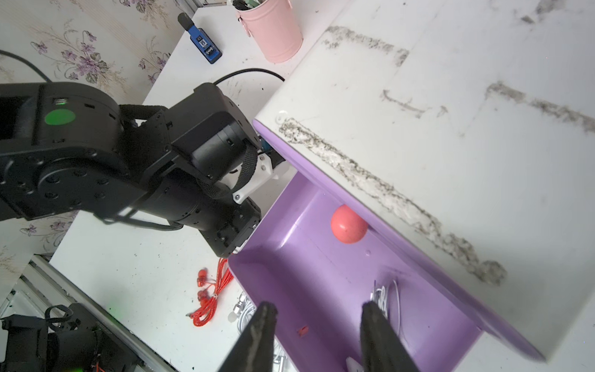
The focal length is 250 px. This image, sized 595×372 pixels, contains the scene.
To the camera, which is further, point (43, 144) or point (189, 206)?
point (189, 206)

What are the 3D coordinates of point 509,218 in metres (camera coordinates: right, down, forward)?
(0.087, 0.012, 0.099)

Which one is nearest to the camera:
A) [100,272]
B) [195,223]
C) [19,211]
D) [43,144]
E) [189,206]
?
[43,144]

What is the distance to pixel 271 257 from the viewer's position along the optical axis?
1.018ft

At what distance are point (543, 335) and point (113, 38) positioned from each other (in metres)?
0.857

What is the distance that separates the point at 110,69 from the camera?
2.100ft

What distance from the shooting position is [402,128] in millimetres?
128

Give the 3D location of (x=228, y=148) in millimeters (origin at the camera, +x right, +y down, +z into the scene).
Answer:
(-59, -31, 223)

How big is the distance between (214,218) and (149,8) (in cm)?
68.6

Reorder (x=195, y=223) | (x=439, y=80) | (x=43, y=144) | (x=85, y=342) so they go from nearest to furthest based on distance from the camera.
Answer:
1. (x=439, y=80)
2. (x=43, y=144)
3. (x=195, y=223)
4. (x=85, y=342)

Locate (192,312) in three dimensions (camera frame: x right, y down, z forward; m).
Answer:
(-0.158, 0.178, 0.405)

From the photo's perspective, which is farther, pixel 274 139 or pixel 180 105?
pixel 180 105

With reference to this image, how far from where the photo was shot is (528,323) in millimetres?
89

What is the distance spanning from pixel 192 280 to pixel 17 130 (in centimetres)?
32.0

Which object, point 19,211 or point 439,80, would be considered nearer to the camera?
point 439,80

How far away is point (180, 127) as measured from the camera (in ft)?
0.662

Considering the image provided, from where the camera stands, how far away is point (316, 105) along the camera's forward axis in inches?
6.12

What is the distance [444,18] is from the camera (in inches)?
5.37

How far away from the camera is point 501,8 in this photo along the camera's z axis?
12.4 cm

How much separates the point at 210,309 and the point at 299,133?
1.092ft

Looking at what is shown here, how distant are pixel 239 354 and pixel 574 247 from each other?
0.398 feet

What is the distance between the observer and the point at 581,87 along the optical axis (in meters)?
0.100
